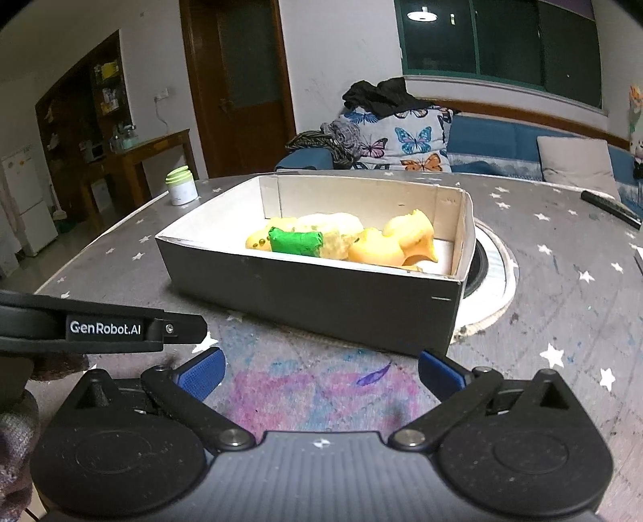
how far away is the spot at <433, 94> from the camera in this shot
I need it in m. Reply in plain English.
It's 1.93 metres away.
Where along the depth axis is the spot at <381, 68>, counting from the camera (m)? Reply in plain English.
Approximately 1.59 metres.
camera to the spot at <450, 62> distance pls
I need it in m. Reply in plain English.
Close to 1.87 metres.
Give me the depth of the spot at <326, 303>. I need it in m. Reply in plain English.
Its depth is about 0.21 metres.
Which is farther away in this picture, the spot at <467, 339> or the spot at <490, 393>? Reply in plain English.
The spot at <467, 339> is farther.
